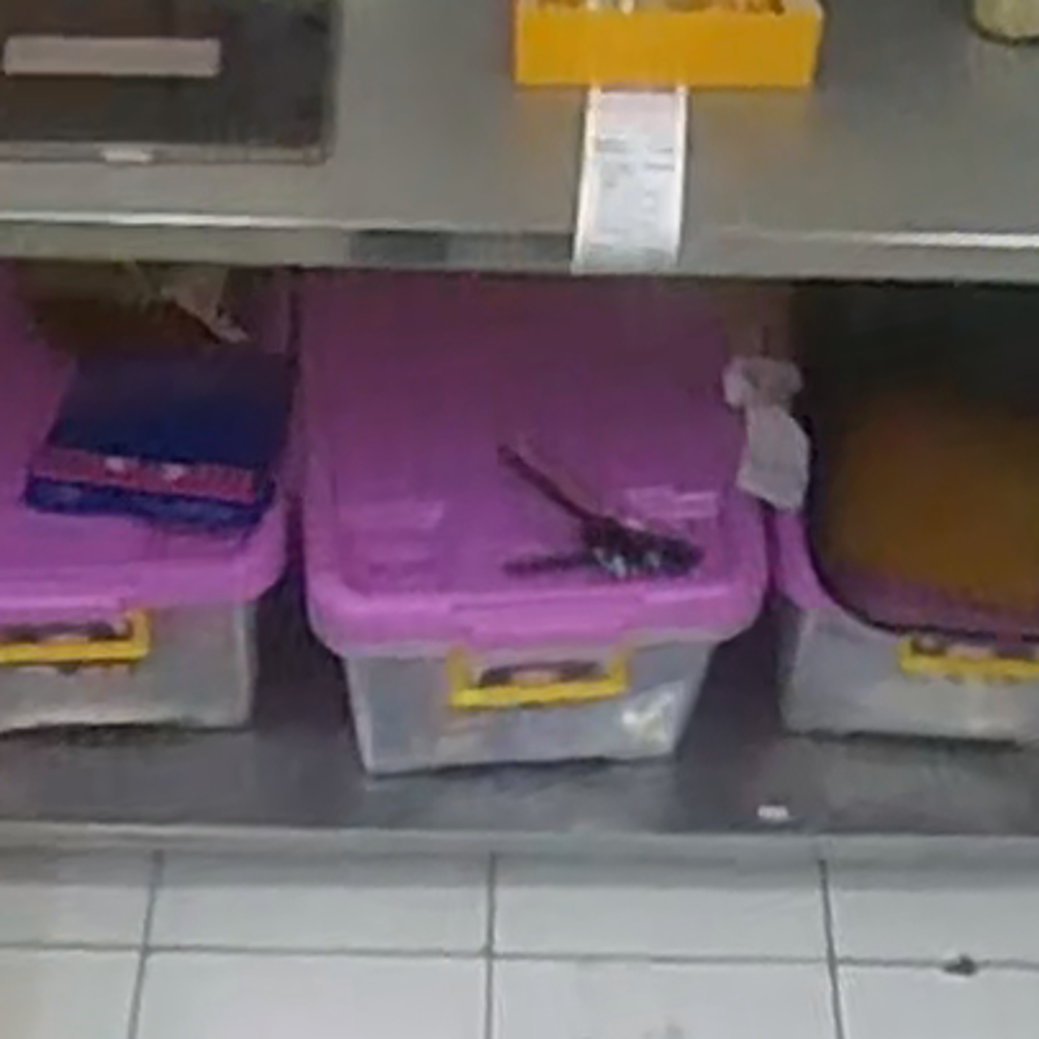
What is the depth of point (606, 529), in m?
1.405
